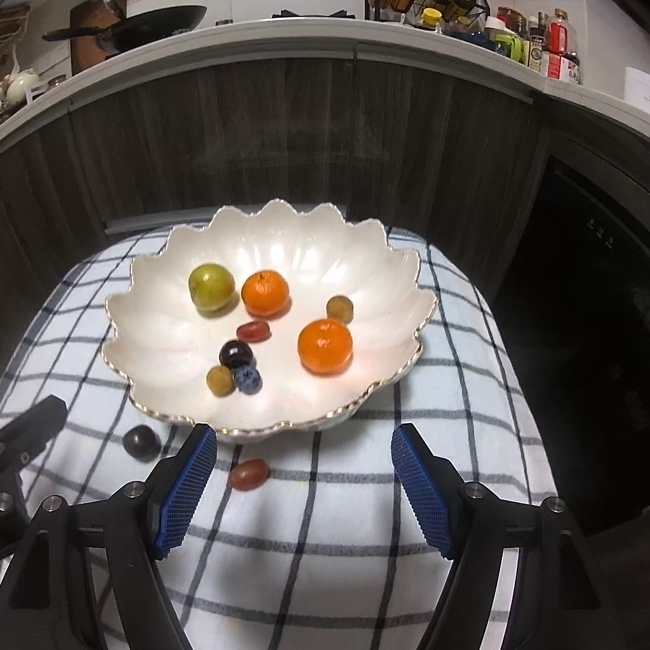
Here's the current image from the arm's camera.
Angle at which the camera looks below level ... 46 deg
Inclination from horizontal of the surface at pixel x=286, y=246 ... 47 deg
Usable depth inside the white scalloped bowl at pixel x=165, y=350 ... 6cm
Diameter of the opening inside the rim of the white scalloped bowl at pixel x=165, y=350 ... 27cm
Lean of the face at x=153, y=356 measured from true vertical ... 44 deg
